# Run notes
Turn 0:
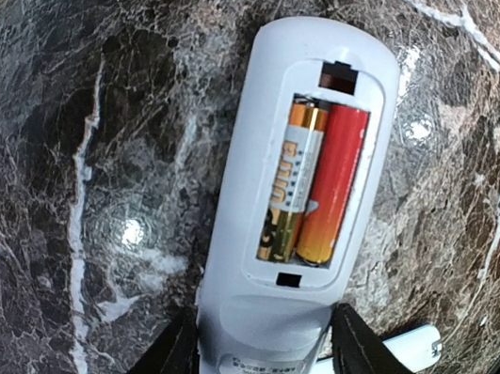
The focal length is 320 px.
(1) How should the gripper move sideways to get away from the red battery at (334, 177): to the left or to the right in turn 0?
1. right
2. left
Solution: 2. left
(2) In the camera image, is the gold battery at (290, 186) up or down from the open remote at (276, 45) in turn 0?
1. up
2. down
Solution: 2. down
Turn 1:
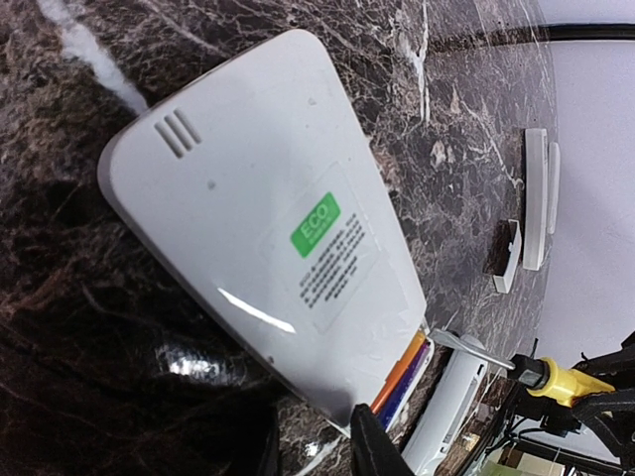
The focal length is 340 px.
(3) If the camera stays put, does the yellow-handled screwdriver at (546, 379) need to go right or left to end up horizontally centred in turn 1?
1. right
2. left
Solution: 2. left
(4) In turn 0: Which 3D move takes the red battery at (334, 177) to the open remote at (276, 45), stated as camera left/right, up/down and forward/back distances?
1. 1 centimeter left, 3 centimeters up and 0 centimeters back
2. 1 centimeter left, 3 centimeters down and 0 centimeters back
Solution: 1. 1 centimeter left, 3 centimeters up and 0 centimeters back
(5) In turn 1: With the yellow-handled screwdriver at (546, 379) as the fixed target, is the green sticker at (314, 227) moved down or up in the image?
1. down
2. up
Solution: 1. down
